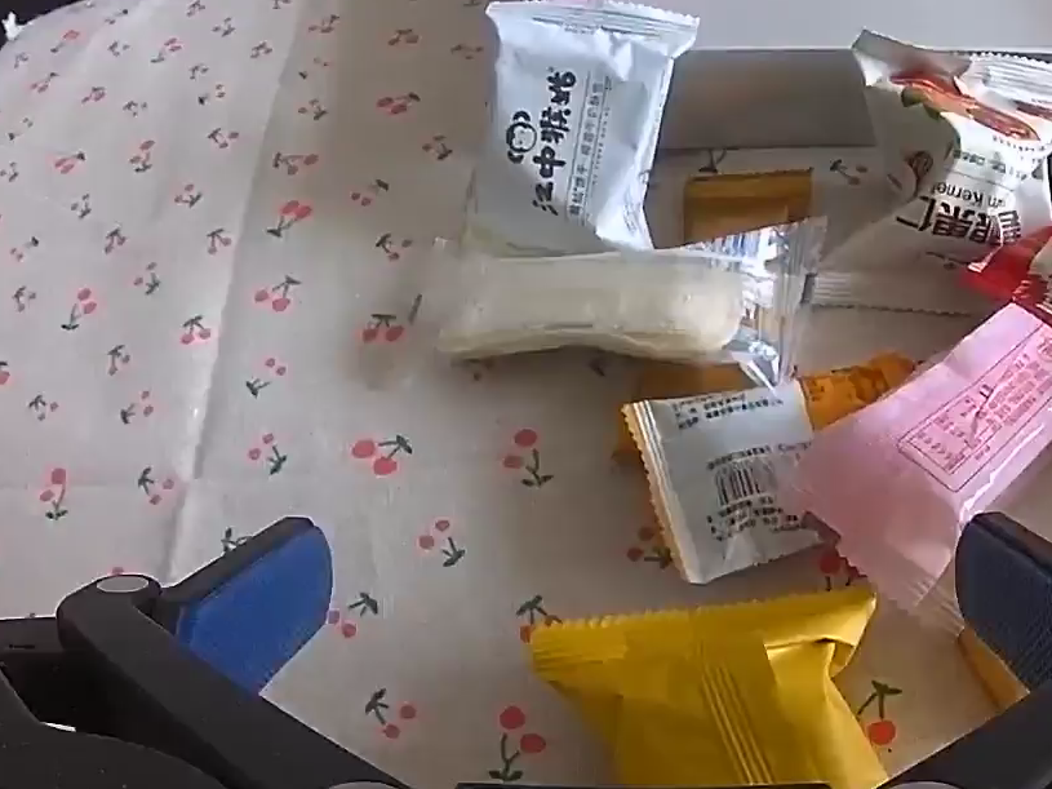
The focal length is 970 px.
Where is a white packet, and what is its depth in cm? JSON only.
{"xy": [582, 78], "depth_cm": 27.0}
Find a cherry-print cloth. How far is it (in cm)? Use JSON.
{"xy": [124, 340], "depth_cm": 29.0}
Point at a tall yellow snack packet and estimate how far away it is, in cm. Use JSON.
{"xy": [711, 696], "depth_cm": 16.7}
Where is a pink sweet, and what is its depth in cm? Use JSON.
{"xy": [927, 457], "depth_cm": 19.1}
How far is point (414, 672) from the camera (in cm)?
21.6
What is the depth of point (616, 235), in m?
0.279
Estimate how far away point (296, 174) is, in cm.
33.5
